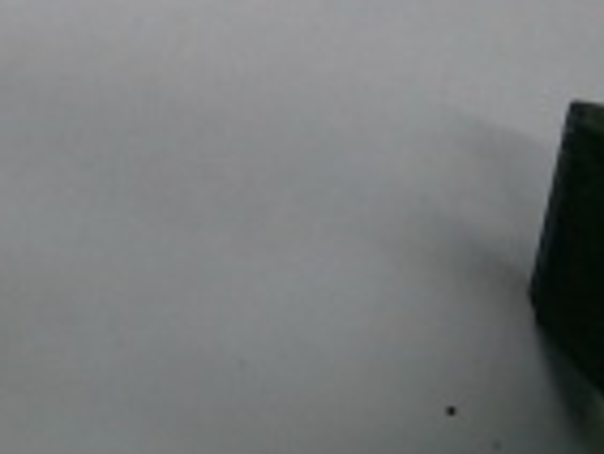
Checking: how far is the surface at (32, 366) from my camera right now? approx. 10.1 centimeters
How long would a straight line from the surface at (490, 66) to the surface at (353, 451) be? approx. 5.4 centimeters
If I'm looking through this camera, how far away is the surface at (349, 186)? approx. 11.8 centimeters
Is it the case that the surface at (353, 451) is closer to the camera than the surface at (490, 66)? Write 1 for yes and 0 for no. 1
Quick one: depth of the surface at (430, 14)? approx. 13.0 centimeters
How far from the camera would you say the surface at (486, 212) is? approx. 12.1 centimeters
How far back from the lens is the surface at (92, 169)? approx. 11.1 centimeters
